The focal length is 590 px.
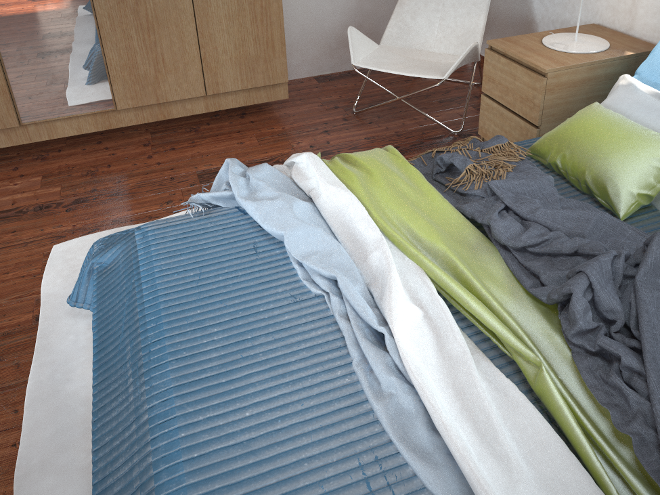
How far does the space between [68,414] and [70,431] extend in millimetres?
58

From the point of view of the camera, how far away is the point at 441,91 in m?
3.43

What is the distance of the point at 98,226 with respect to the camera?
2436 millimetres

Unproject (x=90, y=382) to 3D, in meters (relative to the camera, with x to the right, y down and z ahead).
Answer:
(-0.69, 0.38, 1.79)

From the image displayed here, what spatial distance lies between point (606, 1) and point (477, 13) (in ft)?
2.09

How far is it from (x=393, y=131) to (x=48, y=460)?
6.84ft

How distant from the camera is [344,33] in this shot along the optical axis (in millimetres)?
3607

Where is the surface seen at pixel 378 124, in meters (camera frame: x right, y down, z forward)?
(0.26, -0.65, 3.09)

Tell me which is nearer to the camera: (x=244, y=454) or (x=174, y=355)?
(x=244, y=454)

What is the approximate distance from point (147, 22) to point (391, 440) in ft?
7.22

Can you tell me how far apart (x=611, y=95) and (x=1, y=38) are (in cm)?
255

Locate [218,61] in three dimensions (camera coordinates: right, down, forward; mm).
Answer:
(-559, -922, 2854)

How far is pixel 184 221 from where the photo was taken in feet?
6.26

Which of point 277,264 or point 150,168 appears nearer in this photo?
point 277,264

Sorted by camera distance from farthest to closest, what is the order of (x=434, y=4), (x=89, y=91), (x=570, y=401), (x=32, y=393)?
1. (x=434, y=4)
2. (x=89, y=91)
3. (x=32, y=393)
4. (x=570, y=401)

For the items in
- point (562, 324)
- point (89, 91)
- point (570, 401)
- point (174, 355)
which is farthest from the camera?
point (89, 91)

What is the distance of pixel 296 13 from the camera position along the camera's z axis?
11.2ft

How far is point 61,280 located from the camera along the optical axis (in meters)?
2.15

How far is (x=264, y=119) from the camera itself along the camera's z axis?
320cm

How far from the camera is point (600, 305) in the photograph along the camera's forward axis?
1.30 metres

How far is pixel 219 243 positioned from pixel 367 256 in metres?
0.46

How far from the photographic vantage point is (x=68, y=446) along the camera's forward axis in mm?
1636

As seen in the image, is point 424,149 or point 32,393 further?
point 424,149
